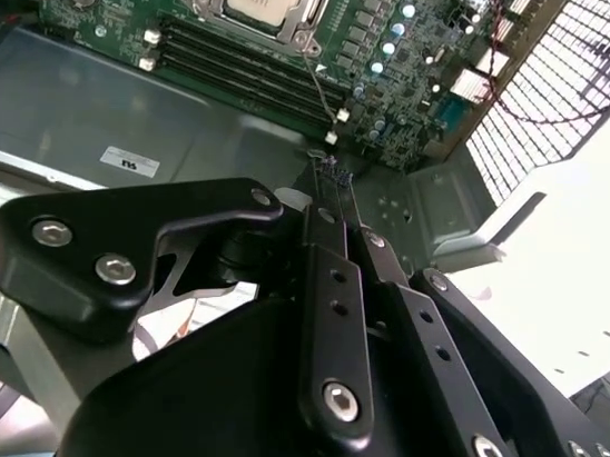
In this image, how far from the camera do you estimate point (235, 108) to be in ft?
1.11

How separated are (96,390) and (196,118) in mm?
273

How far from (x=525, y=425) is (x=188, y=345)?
6.7cm

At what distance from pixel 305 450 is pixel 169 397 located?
21mm

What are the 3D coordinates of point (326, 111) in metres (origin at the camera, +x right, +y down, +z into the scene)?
(0.016, -0.088, 0.330)

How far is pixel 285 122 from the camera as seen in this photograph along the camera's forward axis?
1.121 ft

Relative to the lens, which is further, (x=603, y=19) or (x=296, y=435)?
(x=603, y=19)

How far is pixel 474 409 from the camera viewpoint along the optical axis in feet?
0.25

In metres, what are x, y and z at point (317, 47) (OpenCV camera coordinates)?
(0.009, -0.127, 0.304)

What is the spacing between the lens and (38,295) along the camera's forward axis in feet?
0.23

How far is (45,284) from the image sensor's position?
0.07 m

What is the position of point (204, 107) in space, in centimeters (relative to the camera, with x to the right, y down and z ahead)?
(-7.5, -9.1, 32.4)

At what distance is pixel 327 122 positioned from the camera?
0.34 metres

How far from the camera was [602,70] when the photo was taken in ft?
0.67

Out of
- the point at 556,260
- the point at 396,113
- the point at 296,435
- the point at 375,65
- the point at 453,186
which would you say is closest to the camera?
the point at 296,435

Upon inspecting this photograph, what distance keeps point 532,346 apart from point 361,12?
0.44 metres

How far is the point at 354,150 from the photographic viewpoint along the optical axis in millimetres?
355

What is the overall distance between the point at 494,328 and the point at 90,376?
0.09m

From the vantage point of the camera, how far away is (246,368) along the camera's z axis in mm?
74

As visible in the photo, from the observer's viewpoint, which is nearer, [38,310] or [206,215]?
[38,310]

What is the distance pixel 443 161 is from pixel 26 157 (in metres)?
0.26

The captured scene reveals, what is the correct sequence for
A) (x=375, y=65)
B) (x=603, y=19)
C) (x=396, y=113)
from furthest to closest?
(x=396, y=113)
(x=375, y=65)
(x=603, y=19)
